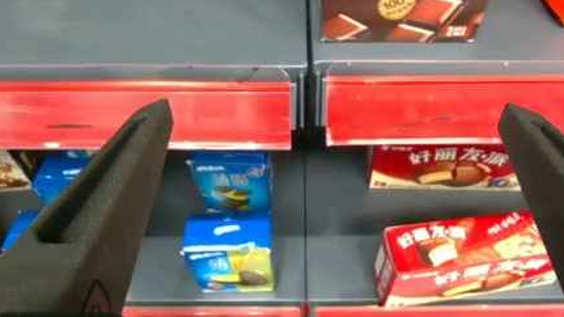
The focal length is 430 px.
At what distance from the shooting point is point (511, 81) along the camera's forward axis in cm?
22.7

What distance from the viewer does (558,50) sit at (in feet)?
0.749

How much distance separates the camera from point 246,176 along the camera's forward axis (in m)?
0.592

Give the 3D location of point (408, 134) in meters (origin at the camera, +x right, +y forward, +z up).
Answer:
(0.074, 0.245, 0.014)

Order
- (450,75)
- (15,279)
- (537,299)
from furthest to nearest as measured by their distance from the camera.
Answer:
(537,299), (450,75), (15,279)

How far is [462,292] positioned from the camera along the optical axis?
564 millimetres

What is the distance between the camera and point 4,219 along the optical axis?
0.685m

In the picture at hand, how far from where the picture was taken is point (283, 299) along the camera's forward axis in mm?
612

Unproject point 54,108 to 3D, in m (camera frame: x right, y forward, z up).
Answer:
(-0.130, 0.251, 0.029)

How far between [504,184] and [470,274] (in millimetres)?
209

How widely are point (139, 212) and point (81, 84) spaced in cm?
17.3

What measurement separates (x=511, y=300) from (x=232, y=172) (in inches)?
16.44

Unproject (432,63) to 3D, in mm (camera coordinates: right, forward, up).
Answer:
(84, 230, 53)

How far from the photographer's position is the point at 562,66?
0.224 meters

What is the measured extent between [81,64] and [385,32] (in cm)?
17.1

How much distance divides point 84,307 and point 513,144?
107 millimetres

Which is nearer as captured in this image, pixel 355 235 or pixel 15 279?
pixel 15 279

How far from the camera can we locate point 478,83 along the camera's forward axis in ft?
0.750

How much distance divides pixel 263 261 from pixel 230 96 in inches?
13.11

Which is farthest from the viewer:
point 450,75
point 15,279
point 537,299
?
point 537,299

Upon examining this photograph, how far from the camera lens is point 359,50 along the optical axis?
23.8cm

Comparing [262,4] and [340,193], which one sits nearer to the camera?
[262,4]

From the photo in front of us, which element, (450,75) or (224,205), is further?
(224,205)
